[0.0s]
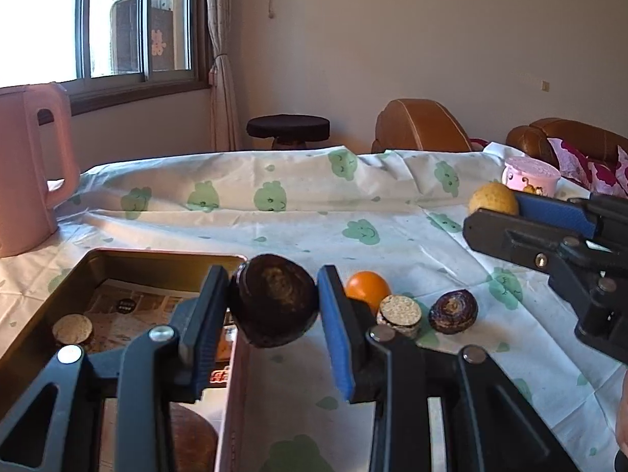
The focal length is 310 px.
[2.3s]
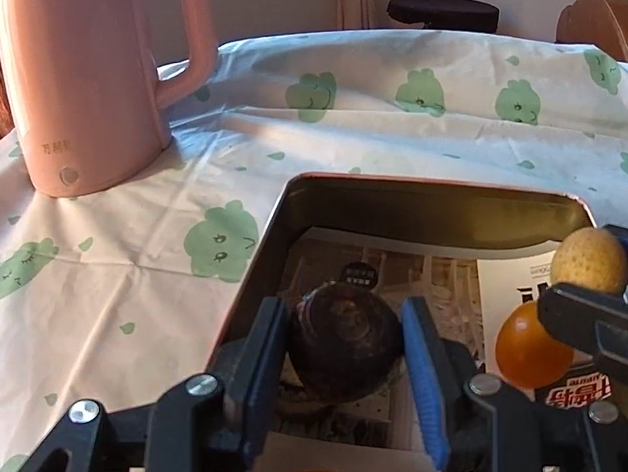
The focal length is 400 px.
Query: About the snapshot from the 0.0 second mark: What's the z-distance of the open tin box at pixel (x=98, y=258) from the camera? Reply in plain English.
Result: The open tin box at pixel (x=98, y=258) appears at a camera distance of 24.8 cm.
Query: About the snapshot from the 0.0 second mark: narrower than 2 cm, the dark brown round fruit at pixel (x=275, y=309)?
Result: no
